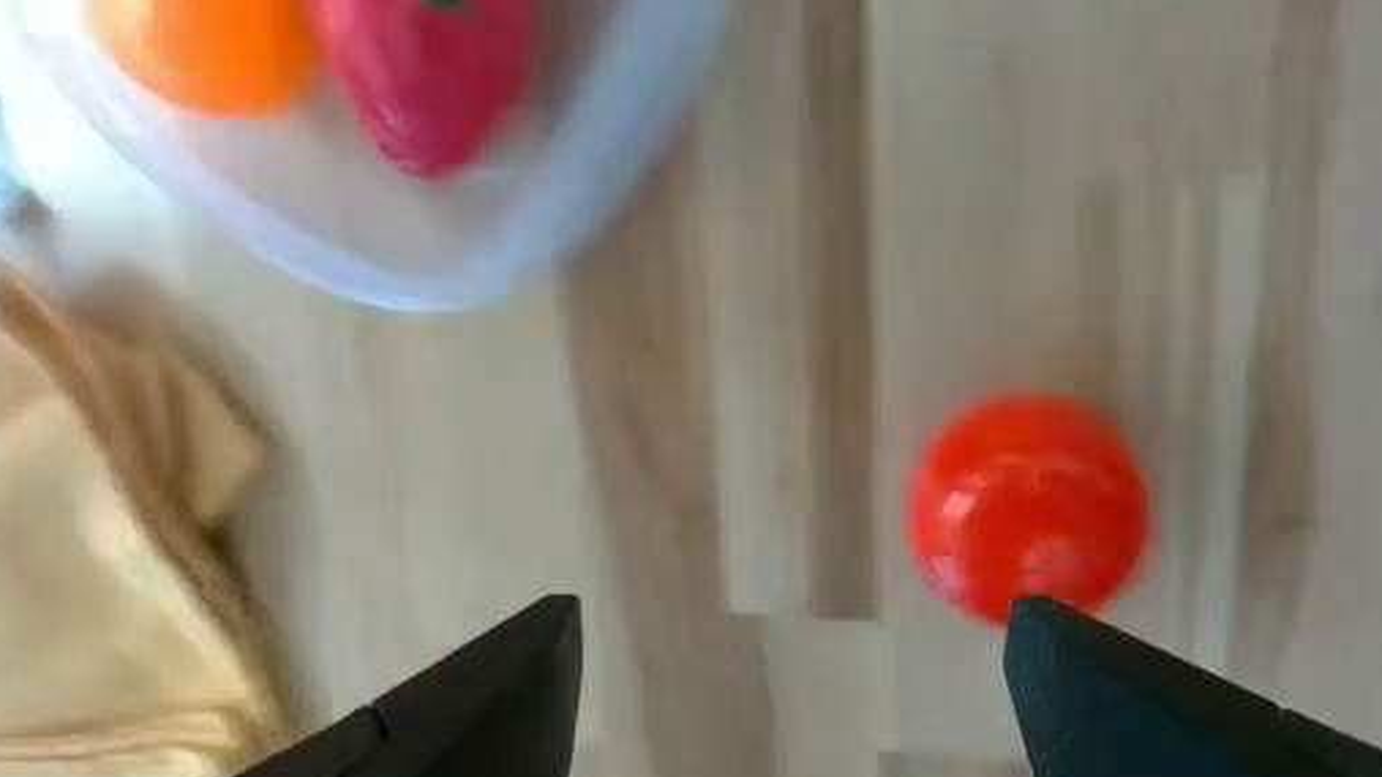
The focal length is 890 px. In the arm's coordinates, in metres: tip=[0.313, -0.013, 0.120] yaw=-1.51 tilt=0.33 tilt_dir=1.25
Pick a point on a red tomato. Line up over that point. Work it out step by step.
Red tomato: at (1026, 508)
Where the gripper would land: (915, 466)
Gap right in the image: about 0.026 m
Gap up in the image: about -0.005 m
Image right, in the arm's axes = (cos(yaw), sin(yaw)) = (cos(-1.51), sin(-1.51)) = (0.061, -0.998)
Image up, in the arm's axes = (-sin(yaw), cos(yaw)) = (0.998, 0.061)
Move = gap right * image right + gap up * image up = 0.026 * (0.061, -0.998) + (-0.005) * (0.998, 0.061) = (-0.003, -0.026) m
Target = tip + move = (0.313, -0.013) + (-0.003, -0.026) = (0.310, -0.039) m
Distance to move = sqrt((-0.003)^2 + (-0.026)^2) = 0.026 m
Lined up to begin with (within 0.02 m)? 0.026 >= 0.02, so no
